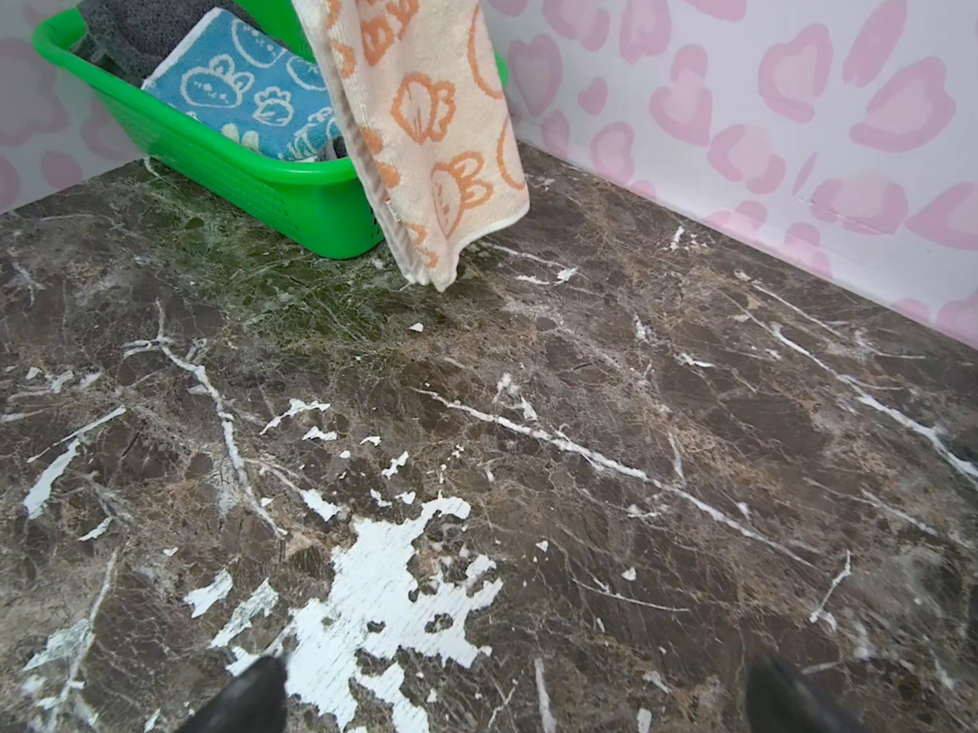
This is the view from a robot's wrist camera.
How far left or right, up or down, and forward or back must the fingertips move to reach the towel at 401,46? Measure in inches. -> left by 2.5in, up by 5.6in, forward by 11.0in
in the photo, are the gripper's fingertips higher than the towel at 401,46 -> no
